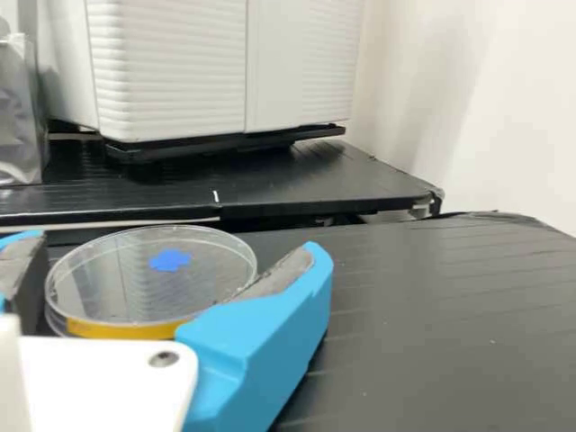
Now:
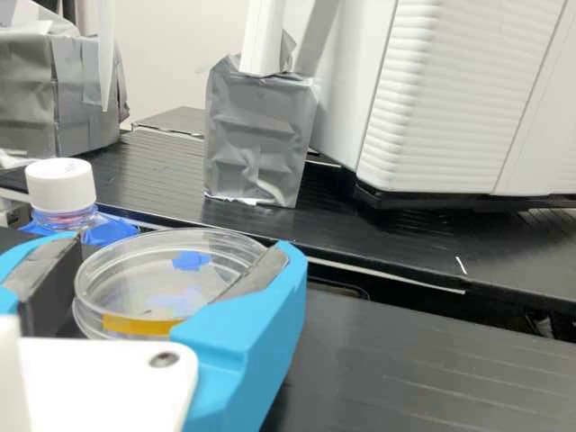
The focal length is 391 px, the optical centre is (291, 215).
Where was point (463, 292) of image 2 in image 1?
[218, 218]
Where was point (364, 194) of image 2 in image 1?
[115, 151]
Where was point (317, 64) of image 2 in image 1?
[37, 26]
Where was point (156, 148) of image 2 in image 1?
out of view
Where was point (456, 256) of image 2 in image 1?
[213, 190]
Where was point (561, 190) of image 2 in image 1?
[307, 121]
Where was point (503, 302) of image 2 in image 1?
[255, 218]
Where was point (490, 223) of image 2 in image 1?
[256, 160]
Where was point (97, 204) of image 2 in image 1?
out of view
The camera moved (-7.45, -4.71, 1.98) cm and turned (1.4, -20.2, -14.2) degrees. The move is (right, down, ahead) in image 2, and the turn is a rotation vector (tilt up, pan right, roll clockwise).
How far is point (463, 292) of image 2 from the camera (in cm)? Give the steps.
Same point in image 1: (218, 218)
Lens distortion: small
Without the rotation = (218, 218) rotated by (-1.4, 20.2, 14.2) degrees = (356, 227)
Disparity in x = 356 - 463 = -107 px
Pixels from centre = 356 - 291 = 65 px
Depth = (focal length · move right - pixels from centre · move ahead) / disparity = (391 · (-7.45) - 65 · 1.98) / (-107) = (-2912.95 - 128.7) / (-107) = -3041.65 / (-107) = 28.4 cm
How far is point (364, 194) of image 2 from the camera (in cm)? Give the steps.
Same point in image 1: (115, 151)
Lens distortion: small
Without the rotation = (115, 151) rotated by (-1.4, 20.2, 14.2) degrees = (280, 144)
Disparity in x = 280 - 364 = -84 px
Pixels from centre = 280 - 291 = -11 px
Depth = (focal length · move right - pixels from centre · move ahead) / disparity = (391 · (-7.45) - (-11) · 1.98) / (-84) = (-2912.95 - (-21.78)) / (-84) = -2891.17 / (-84) = 34.4 cm
